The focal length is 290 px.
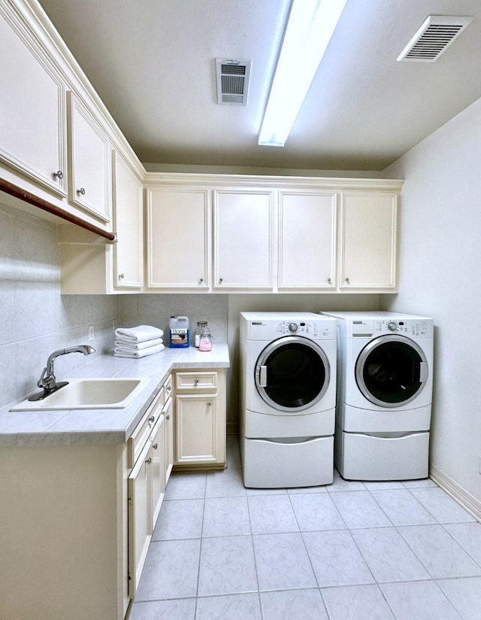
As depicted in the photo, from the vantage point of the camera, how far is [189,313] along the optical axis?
2.75 metres

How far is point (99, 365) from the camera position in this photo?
1959mm

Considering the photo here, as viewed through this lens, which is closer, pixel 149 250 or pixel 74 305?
pixel 74 305

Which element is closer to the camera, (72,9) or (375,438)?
(72,9)

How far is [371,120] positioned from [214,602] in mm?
2901

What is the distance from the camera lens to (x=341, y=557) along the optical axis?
60.1 inches

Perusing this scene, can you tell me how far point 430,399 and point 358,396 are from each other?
54 cm

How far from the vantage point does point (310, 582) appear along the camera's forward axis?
1392mm

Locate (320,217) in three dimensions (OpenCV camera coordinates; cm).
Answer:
(67, -78, 243)

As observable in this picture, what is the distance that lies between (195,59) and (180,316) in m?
1.85

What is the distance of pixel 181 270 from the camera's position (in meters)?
2.38

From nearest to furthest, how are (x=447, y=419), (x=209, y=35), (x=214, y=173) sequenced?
(x=209, y=35)
(x=447, y=419)
(x=214, y=173)

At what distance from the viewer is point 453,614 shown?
126 centimetres

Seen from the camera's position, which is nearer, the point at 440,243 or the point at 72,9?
the point at 72,9

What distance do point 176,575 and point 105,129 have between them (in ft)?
7.66

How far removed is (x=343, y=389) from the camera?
2.16 m

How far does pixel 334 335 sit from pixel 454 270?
35.9 inches

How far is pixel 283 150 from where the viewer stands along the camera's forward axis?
7.91 ft

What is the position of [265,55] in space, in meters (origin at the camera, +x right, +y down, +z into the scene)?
(0.12, -1.26, 1.42)

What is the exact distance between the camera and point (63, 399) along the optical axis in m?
1.48

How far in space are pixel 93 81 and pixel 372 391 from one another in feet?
8.64

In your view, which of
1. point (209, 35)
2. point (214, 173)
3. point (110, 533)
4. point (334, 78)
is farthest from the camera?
point (214, 173)

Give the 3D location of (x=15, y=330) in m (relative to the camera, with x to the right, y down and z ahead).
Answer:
(-1.02, 0.09, 1.31)
